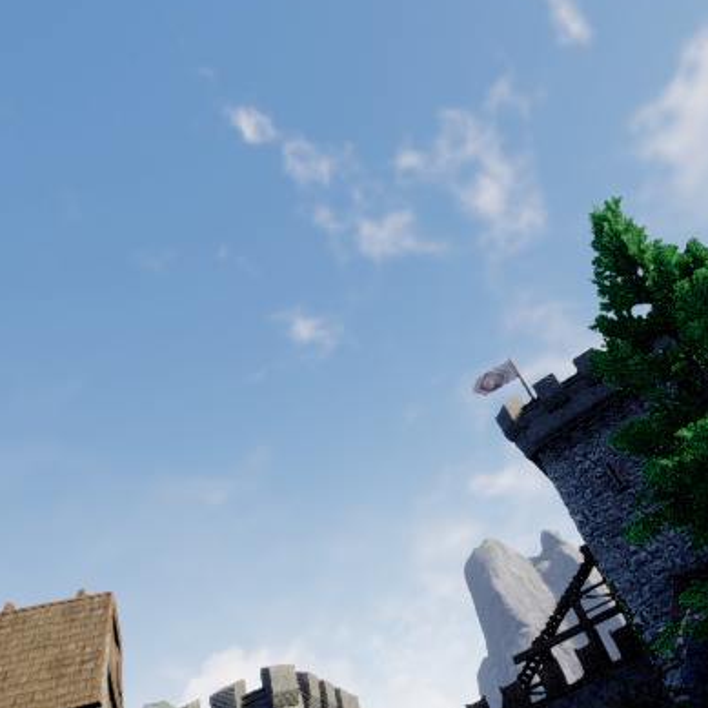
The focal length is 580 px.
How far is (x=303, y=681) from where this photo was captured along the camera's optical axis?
1296 inches

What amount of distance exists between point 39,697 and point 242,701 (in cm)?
2162

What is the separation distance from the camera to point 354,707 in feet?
127

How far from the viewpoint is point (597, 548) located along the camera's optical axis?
26.1 metres

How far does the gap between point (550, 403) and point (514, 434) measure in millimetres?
2628

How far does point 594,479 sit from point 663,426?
21074 mm

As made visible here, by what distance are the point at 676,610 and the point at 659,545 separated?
9.50ft

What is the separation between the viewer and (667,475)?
7.22 meters

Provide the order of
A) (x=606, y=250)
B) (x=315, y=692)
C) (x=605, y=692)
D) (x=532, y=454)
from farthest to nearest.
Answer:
1. (x=315, y=692)
2. (x=532, y=454)
3. (x=605, y=692)
4. (x=606, y=250)

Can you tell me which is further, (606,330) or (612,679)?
(612,679)

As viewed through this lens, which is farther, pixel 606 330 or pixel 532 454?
pixel 532 454

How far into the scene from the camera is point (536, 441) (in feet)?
98.1

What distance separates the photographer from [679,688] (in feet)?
72.2

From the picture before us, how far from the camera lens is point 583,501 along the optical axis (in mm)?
27515

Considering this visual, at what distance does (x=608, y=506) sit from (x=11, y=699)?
77.0 feet

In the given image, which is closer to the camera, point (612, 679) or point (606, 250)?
point (606, 250)

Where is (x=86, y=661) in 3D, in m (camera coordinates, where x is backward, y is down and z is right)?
(-13.54, 6.48, -5.49)

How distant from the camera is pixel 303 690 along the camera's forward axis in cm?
3263

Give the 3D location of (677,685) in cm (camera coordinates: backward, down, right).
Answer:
(-2210, 1314, 1296)

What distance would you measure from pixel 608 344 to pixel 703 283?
179 cm

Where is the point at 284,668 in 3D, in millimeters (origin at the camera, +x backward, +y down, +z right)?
(-31436, 16129, -3219)

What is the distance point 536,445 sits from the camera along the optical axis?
98.2 feet

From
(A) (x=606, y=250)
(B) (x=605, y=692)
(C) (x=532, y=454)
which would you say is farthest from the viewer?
(C) (x=532, y=454)
